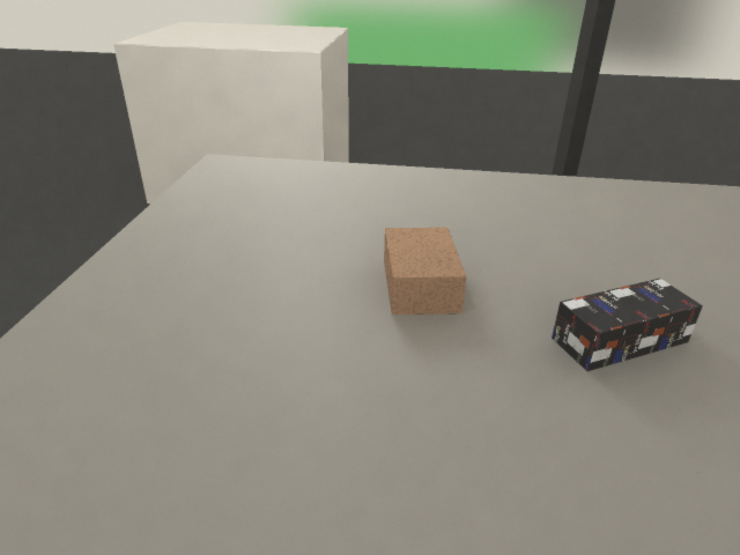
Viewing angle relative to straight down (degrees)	58
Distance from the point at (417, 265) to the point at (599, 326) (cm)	21.3
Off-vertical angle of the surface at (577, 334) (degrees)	0
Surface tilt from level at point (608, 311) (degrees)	0
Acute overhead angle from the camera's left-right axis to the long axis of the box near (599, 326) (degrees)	21
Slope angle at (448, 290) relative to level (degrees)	90
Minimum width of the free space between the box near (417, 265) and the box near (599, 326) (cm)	10.7
